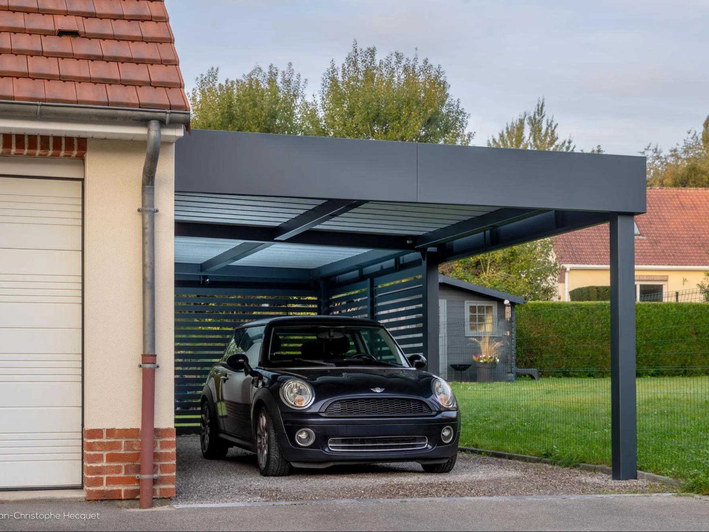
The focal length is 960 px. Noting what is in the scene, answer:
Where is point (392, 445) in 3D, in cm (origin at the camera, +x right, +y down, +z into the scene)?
(34, 163, 870)

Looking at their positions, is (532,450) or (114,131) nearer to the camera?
(114,131)

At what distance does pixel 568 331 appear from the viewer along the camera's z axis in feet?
68.6

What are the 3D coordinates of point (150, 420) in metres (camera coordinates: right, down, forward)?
(-1.46, 1.10, 6.87)

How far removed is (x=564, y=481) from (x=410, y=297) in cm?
472

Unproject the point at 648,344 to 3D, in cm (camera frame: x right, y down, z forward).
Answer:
(497, 132, 1611)

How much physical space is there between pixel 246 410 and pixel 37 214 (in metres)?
3.37

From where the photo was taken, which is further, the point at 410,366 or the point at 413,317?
the point at 413,317

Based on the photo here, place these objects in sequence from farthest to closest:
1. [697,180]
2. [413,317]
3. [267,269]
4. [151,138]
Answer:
1. [697,180]
2. [267,269]
3. [413,317]
4. [151,138]

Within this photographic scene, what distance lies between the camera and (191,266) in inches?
621

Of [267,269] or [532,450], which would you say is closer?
[532,450]

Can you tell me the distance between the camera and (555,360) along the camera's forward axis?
56.1 feet

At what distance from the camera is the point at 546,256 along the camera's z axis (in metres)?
34.2

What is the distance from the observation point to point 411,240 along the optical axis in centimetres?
1247

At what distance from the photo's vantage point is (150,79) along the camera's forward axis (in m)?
7.09

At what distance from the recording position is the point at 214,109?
136ft

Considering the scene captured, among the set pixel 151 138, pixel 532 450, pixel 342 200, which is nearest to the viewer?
pixel 151 138

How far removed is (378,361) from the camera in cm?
1008

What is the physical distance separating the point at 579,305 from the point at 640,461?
15.1 metres

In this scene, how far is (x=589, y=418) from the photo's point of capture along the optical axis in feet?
46.6

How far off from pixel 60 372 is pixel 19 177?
4.94 feet

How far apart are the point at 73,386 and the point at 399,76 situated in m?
35.8

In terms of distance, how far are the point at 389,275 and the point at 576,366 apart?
15.9ft
